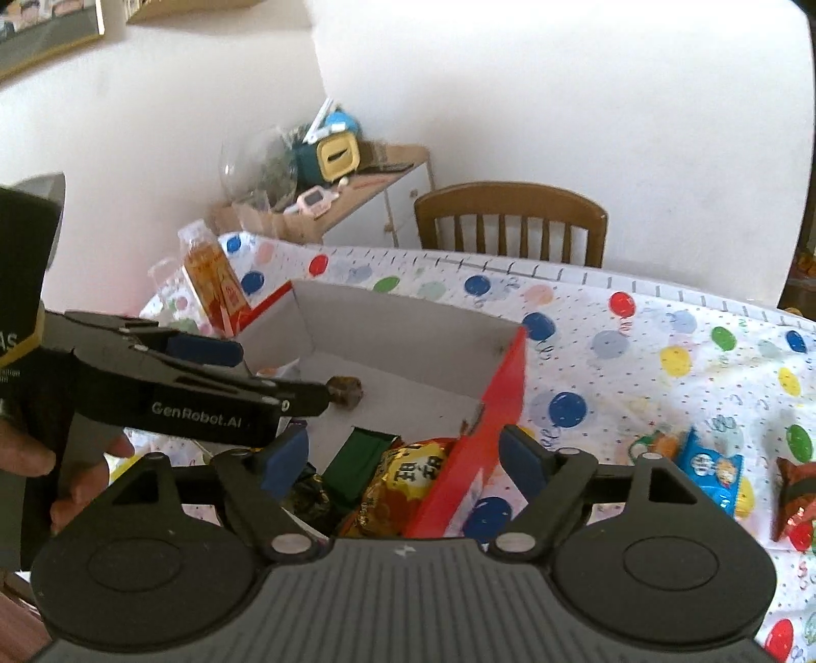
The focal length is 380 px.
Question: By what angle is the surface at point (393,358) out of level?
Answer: 84 degrees

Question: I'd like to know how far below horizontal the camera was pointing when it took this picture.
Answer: 39 degrees

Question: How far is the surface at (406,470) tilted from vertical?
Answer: 75 degrees

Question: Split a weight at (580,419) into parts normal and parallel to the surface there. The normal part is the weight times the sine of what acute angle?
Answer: 90 degrees

